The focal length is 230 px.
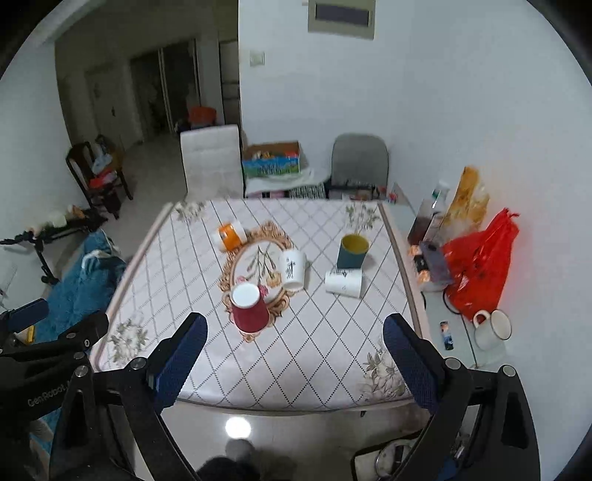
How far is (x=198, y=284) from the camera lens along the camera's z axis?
21.79 inches

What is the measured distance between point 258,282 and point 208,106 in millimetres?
4054

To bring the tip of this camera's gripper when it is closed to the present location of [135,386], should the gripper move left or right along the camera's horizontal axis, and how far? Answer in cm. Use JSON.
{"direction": "left", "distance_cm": 5.7}

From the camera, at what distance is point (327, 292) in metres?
0.545

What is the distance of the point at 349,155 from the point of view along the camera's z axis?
1322mm

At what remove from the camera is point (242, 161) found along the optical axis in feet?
4.257

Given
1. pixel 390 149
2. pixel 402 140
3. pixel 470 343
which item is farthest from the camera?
pixel 390 149

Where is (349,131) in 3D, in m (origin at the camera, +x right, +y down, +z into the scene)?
(0.352, -0.755, 1.258)

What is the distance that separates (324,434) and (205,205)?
1128 millimetres

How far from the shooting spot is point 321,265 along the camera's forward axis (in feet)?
1.984

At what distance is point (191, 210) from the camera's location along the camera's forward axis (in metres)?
0.764

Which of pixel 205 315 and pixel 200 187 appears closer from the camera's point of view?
pixel 205 315

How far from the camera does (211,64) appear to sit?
8.733ft

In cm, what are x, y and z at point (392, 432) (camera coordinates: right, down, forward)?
(48.5, 89.1, 77.4)

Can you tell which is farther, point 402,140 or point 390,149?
point 390,149

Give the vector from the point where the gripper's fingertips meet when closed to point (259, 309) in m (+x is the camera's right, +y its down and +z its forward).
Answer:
(-0.065, 0.073, 0.289)

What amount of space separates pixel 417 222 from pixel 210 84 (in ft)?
13.329

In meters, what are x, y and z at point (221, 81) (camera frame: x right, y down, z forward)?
(-1.224, -2.886, 2.932)

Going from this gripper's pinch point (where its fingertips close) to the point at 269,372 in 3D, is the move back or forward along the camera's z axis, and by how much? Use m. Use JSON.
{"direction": "forward", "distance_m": 0.282}

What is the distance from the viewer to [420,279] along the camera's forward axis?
548 mm

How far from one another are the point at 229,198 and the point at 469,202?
1288 millimetres

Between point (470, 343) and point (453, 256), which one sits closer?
point (470, 343)

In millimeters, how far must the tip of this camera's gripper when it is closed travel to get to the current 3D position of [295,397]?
349

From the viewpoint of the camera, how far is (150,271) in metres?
0.575

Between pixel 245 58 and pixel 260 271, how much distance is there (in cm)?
120.8

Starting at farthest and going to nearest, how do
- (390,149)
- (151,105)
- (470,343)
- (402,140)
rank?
(151,105)
(390,149)
(402,140)
(470,343)

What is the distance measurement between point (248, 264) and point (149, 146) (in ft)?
14.039
